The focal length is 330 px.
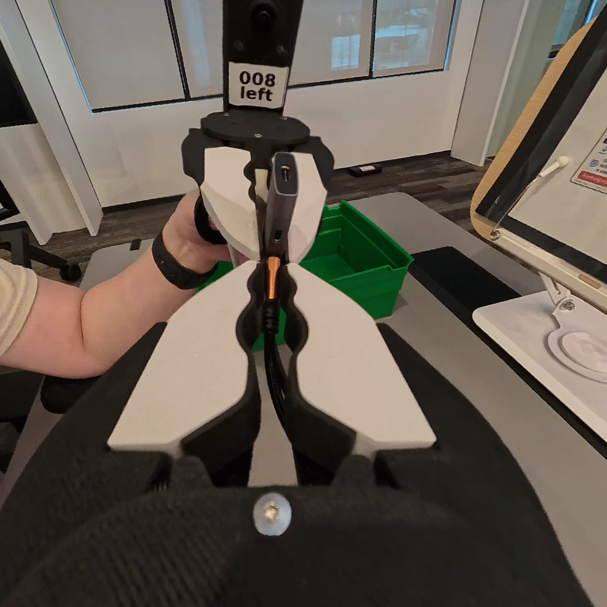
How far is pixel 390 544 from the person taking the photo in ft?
0.165

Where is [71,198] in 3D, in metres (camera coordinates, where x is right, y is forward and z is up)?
(-1.736, 2.268, 0.782)

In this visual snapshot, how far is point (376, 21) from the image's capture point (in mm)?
2521

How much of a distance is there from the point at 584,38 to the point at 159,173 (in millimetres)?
2804

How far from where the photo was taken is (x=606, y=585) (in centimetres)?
27.4

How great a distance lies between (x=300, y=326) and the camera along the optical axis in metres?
0.097

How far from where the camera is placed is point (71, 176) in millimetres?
2062

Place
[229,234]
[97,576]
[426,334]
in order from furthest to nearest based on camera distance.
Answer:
[426,334] > [229,234] > [97,576]

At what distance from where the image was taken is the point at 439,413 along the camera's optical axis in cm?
7.4

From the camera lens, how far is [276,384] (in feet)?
0.432

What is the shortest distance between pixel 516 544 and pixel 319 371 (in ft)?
0.143

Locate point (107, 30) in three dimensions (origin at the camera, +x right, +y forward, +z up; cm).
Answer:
(-132.3, 200.3, 183.9)

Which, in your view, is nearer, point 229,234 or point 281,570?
point 281,570

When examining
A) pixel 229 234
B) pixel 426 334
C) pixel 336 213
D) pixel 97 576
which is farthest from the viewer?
pixel 336 213

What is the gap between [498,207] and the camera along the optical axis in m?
0.404

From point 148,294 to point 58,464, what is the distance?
1.014 ft

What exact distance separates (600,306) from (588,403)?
0.134 meters

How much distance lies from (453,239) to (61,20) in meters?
2.819

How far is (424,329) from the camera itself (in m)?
0.479

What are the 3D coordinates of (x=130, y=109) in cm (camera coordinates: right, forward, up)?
(-129.4, 225.8, 144.4)

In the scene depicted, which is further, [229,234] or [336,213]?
[336,213]

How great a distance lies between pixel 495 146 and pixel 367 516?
394.8 cm
